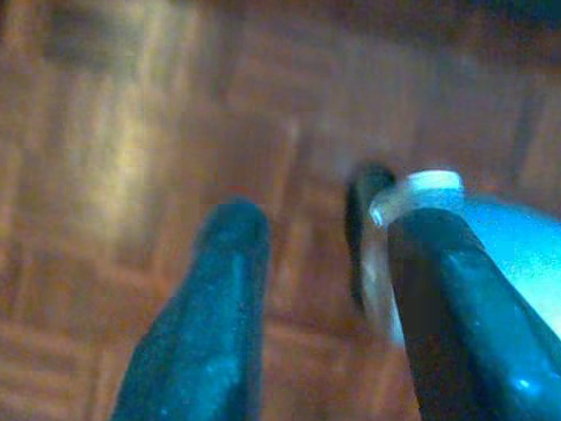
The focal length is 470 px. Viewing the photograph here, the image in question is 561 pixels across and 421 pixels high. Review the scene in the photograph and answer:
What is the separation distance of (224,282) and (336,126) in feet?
1.867

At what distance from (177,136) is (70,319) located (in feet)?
0.998

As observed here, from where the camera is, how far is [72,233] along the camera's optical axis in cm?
64.9

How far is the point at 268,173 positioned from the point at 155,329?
1.861 ft

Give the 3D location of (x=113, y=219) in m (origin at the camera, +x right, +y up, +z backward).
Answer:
(-0.229, -0.013, -0.643)

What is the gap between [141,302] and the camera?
2.165 feet

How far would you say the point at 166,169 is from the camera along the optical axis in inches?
24.84

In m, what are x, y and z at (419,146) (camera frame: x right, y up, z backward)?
(0.188, 0.086, -0.618)

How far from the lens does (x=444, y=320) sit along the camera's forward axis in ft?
0.221

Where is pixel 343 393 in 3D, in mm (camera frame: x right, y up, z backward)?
(91, -263, -664)

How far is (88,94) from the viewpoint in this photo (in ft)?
2.044

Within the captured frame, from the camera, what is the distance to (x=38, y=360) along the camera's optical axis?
2.233 ft

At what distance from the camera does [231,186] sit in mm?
630

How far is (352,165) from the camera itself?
2.041 feet

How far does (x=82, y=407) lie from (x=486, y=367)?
75.6cm

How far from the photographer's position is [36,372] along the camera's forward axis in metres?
0.684

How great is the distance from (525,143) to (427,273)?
0.630 metres

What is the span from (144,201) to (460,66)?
462 millimetres
